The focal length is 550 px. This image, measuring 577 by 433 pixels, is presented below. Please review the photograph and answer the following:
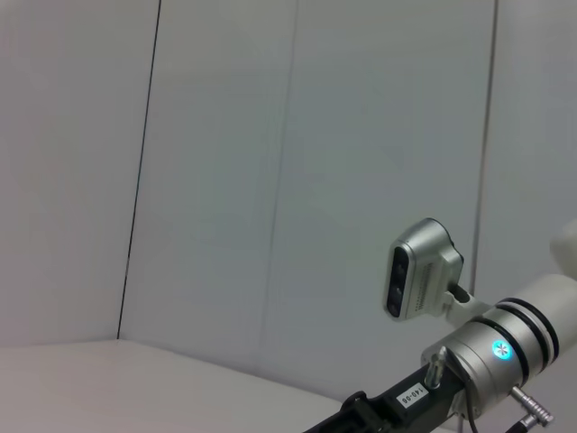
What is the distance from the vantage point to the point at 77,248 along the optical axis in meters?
1.16

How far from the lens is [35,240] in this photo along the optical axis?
1080 millimetres

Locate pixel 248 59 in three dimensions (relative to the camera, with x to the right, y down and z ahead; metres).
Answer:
(-0.072, -0.339, 1.158)

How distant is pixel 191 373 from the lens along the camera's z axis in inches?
40.00

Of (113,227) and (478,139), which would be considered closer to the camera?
(478,139)

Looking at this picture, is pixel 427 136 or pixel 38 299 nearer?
pixel 427 136

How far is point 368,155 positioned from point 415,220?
5.85 inches

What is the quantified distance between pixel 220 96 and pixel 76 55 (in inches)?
11.79

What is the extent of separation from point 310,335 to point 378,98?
1.467 feet

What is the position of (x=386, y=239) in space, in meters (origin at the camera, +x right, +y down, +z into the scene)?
(0.179, 0.033, 0.950)

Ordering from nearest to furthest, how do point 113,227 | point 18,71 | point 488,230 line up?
point 488,230 < point 18,71 < point 113,227

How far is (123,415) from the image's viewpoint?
0.73 meters

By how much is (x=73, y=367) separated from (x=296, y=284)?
0.42 m

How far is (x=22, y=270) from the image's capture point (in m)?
1.06

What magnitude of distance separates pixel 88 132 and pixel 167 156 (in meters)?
0.17

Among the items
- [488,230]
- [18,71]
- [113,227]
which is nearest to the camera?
[488,230]

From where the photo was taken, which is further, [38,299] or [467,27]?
[38,299]

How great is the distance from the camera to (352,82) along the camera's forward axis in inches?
40.17

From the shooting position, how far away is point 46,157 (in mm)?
1086

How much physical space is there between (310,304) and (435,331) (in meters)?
0.23

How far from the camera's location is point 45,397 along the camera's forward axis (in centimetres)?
77.1

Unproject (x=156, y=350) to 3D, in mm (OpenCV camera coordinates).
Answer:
(-271, 280, 1184)

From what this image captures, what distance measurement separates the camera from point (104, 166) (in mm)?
1202
